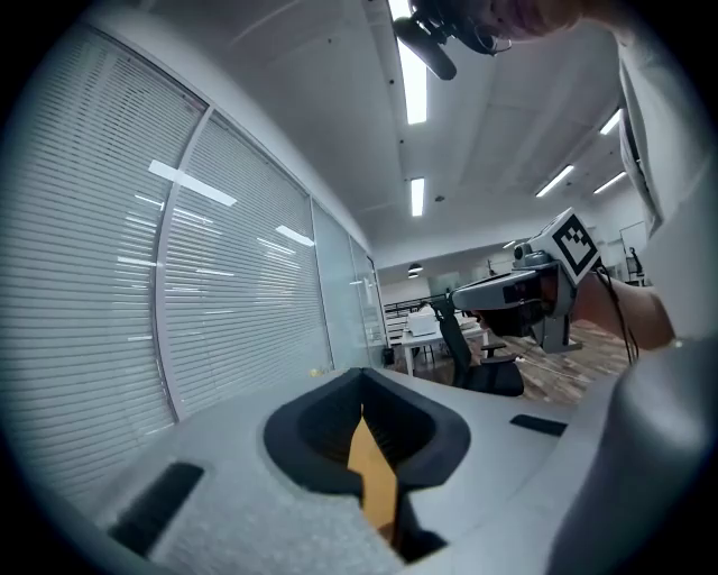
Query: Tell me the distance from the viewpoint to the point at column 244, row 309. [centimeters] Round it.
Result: 68 centimeters
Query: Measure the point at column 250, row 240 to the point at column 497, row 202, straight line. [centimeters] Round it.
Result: 535 centimeters
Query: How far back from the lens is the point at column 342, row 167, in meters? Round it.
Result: 2.49 meters
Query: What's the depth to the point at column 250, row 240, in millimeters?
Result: 775 millimeters
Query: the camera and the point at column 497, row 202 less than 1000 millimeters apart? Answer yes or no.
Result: No
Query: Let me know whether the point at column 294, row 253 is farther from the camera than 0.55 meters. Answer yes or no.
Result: Yes
